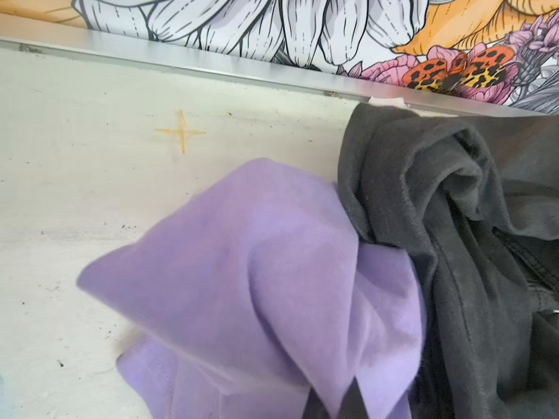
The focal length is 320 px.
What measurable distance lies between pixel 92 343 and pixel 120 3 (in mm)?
236

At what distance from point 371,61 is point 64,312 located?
0.341 meters

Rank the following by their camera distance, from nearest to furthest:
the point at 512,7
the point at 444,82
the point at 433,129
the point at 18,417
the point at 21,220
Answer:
the point at 433,129
the point at 18,417
the point at 21,220
the point at 512,7
the point at 444,82

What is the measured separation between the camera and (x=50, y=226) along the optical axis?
0.751 feet

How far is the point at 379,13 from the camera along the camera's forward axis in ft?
0.950

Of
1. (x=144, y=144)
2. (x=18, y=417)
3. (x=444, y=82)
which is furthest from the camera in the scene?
(x=444, y=82)

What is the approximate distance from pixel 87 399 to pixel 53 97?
189 millimetres

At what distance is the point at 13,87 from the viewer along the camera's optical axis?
25.0 centimetres

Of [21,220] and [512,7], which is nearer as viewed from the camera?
[21,220]

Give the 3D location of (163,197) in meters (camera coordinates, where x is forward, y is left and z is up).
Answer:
(0.253, 0.082, 0.008)

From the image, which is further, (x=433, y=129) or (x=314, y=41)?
(x=314, y=41)

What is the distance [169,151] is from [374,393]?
0.224 m

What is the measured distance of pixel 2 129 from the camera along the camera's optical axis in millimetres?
240

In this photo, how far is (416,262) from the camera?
0.490 ft

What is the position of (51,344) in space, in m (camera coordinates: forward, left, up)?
(0.210, 0.129, -0.074)

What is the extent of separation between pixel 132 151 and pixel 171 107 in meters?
0.047

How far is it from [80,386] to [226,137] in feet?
0.607

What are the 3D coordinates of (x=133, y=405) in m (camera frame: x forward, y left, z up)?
(0.209, 0.085, -0.111)

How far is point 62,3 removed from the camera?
277 millimetres

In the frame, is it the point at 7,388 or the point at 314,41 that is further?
the point at 314,41

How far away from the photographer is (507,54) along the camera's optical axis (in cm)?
34.8

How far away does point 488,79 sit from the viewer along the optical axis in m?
0.389

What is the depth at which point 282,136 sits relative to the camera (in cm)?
29.6
